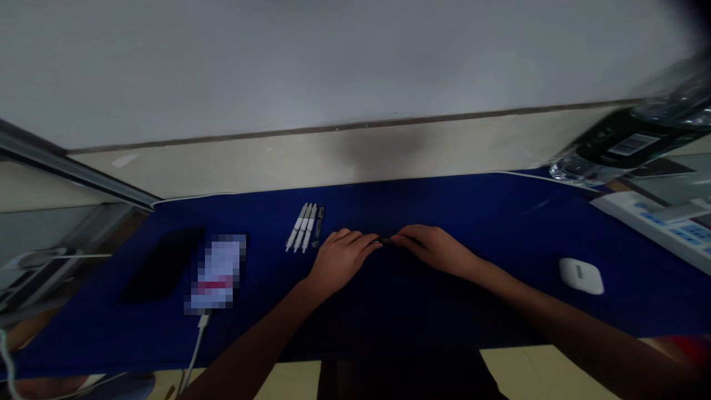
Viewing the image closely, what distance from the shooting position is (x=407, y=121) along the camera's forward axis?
0.320m

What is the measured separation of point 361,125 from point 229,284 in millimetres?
423

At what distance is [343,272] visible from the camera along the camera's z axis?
24.8 centimetres

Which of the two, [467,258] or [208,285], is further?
[208,285]

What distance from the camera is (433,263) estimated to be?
9.98 inches

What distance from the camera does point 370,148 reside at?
13.95 inches

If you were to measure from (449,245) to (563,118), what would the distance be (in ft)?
1.320

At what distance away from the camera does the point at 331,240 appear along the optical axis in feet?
0.946

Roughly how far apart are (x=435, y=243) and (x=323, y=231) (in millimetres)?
219

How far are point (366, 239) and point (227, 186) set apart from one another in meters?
0.387

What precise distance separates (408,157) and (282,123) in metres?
0.262

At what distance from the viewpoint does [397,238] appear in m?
0.287

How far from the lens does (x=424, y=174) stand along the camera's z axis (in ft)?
1.428

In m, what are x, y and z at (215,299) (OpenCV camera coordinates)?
(-0.239, 0.217, 0.281)

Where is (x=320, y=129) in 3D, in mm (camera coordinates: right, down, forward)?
(-77, -163, 316)

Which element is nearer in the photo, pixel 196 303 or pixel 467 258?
pixel 467 258

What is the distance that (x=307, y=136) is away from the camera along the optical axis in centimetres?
32.1

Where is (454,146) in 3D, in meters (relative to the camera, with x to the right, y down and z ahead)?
(0.196, -0.144, 0.373)

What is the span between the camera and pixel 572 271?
10.50 inches

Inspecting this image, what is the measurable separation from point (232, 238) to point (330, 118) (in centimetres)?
35.7
